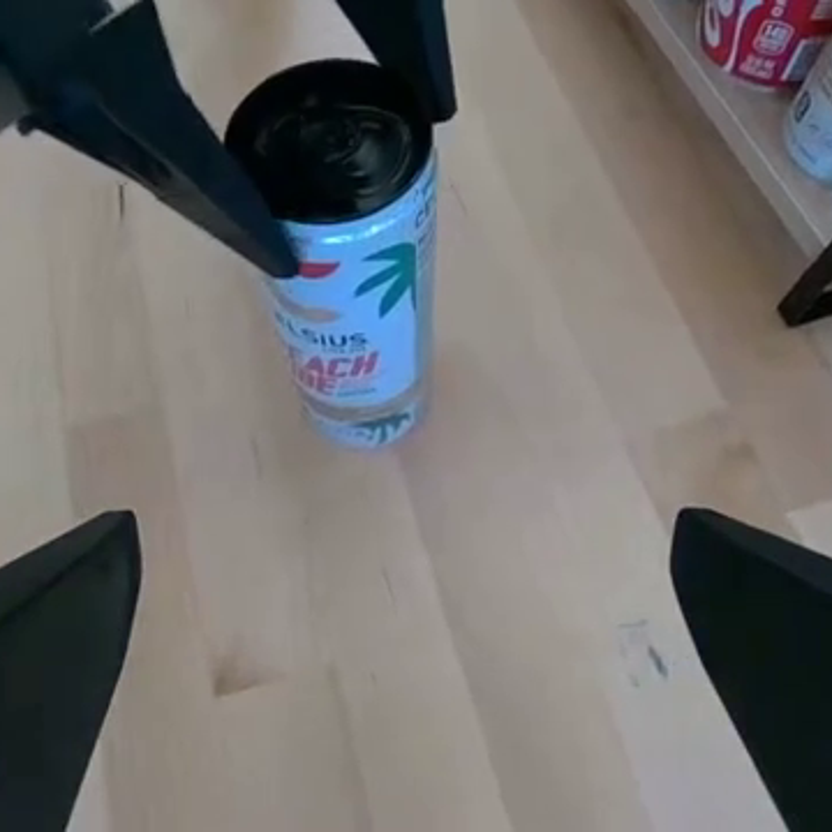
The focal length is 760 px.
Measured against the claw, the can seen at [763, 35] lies right.
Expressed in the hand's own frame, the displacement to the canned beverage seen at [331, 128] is 13mm left, 57mm up and 116mm forward.
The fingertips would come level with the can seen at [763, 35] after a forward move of 237mm.
